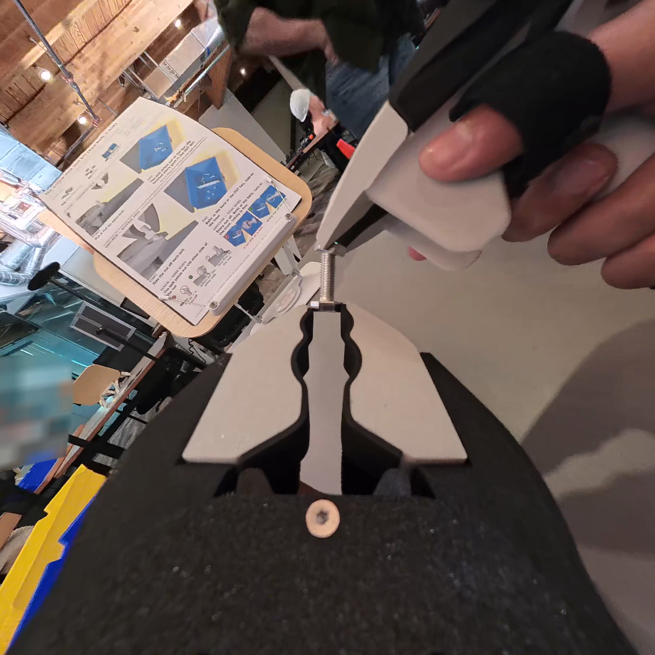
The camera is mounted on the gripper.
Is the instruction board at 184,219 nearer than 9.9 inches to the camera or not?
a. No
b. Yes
a. No

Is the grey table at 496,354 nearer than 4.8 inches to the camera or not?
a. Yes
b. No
b. No

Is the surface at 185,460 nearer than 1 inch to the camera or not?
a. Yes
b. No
b. No

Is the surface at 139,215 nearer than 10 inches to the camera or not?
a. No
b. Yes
a. No

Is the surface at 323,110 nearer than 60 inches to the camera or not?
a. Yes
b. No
b. No

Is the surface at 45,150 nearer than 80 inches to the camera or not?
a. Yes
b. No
b. No

